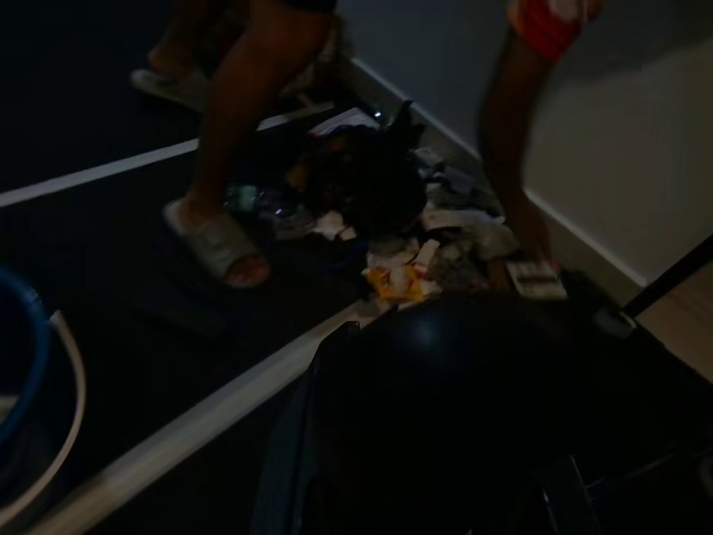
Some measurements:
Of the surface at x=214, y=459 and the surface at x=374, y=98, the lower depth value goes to the surface at x=214, y=459.
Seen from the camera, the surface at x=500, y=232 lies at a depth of 38.3 in.
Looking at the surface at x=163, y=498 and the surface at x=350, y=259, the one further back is the surface at x=350, y=259.
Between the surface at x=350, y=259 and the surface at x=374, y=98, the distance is 21.4 in.
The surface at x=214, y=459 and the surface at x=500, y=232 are 27.8 in apart.
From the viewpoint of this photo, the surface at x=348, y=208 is 37.1 in away.
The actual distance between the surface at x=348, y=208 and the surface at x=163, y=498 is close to 23.7 in.
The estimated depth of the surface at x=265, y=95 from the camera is 25.9 in.
